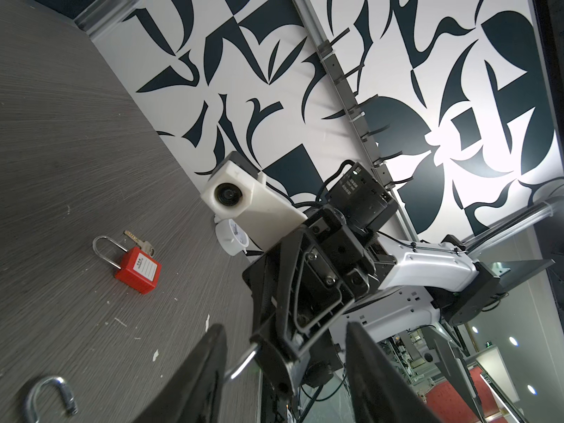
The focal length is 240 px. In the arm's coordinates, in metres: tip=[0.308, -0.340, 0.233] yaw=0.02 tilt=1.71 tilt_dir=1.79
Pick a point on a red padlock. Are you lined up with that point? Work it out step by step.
Red padlock: pixel (138, 272)
Spot straight below the gripper: below the image
Offset right in the image ≈ -0.038 m
Offset up in the image ≈ 0.190 m
Image right, in the arm's axes = (cos(yaw), sin(yaw)) = (cos(0.02), sin(0.02)) = (1.000, 0.020)
Image up, in the arm's axes = (-sin(yaw), cos(yaw)) = (-0.020, 1.000)
Move = offset right * image right + offset up * image up = -0.038 * (1.000, 0.020) + 0.190 * (-0.020, 1.000) = (-0.042, 0.189) m
Target = tip + move = (0.308, -0.340) + (-0.042, 0.189) = (0.266, -0.151) m
Distance to move = sqrt((-0.042)^2 + 0.189^2) = 0.194 m
Lined up (within 0.02 m)? 0.194 >= 0.02, so no
